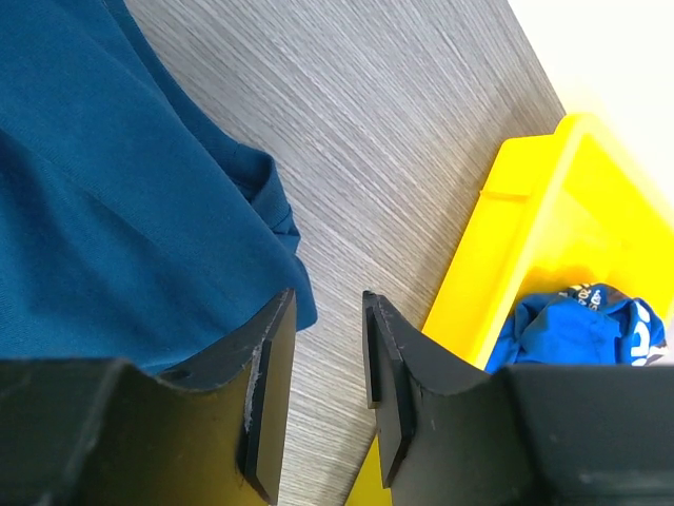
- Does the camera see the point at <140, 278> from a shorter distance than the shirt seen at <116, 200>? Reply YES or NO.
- NO.
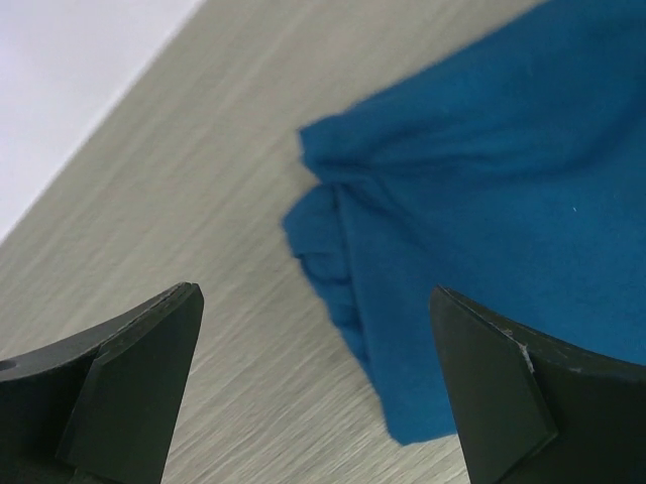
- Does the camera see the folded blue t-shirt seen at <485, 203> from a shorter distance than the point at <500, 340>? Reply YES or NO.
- NO.
